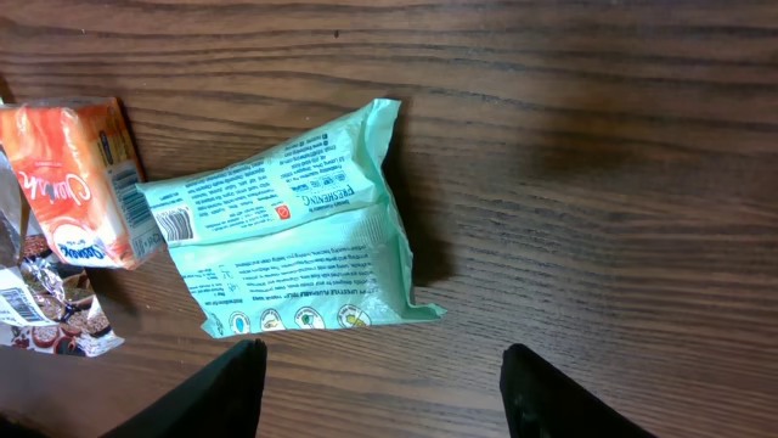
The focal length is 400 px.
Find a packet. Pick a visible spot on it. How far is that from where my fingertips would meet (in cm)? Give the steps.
Where the fingertips would meet: at (384, 362), depth: about 9.5 cm
Packet: at (282, 225), depth: about 14.3 cm
Forward = object depth - fingertip depth = 14.3 - 9.5 = 4.8 cm
Right of the fingertips: about -3.7 cm
Down from the fingertips: about -3.2 cm
Distance = sqrt(forward^2 + right^2 + down^2) = sqrt(4.8^2 + (-3.7)^2 + (-3.2)^2) = 6.9 cm
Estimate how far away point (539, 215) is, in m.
0.130
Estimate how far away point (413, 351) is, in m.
0.174
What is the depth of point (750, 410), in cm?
13.3
